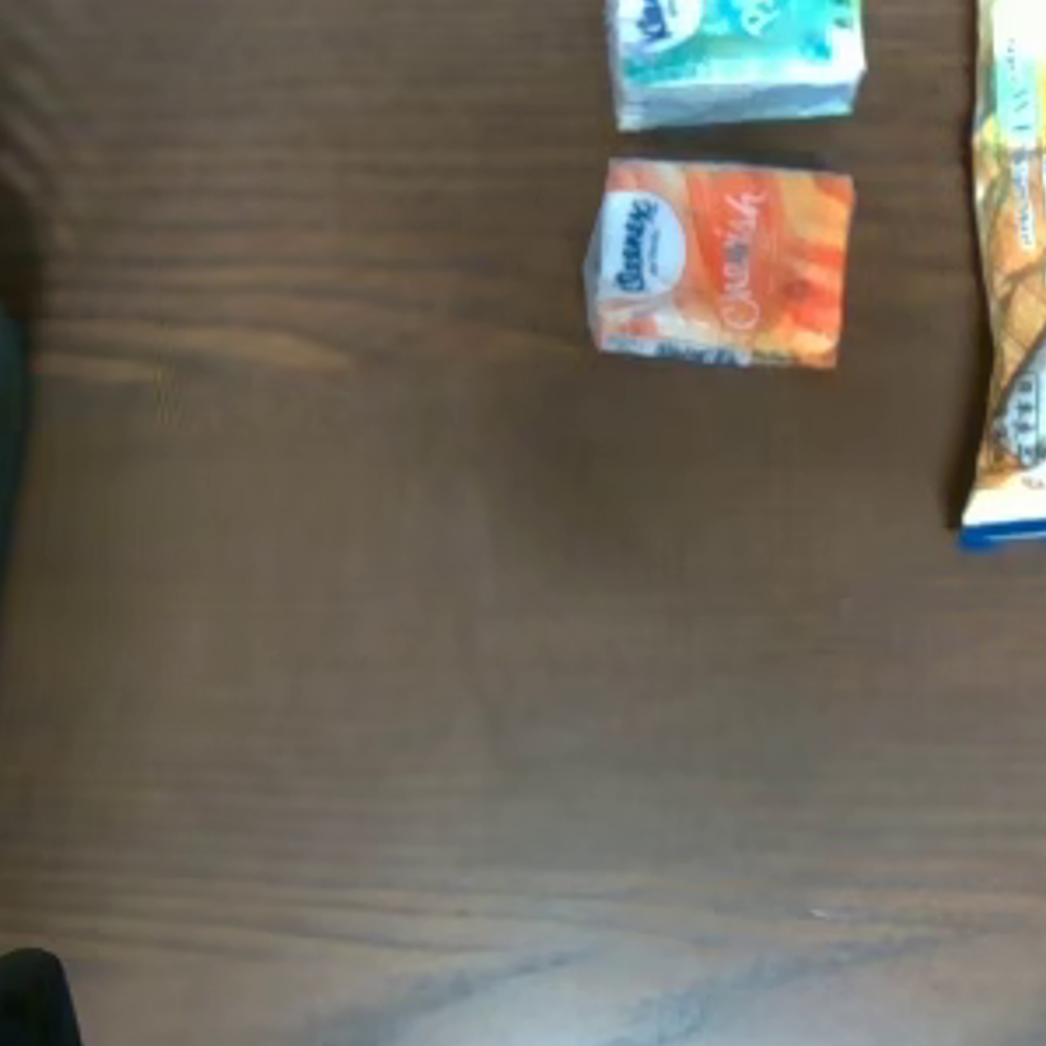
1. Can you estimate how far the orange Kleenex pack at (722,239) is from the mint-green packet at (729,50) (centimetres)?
approx 5.7 cm
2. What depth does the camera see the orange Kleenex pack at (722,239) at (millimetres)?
About 326 mm from the camera.
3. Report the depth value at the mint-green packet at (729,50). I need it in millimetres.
Close to 330 mm.
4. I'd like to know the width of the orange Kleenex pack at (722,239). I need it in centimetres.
Looks like 7.3 cm.
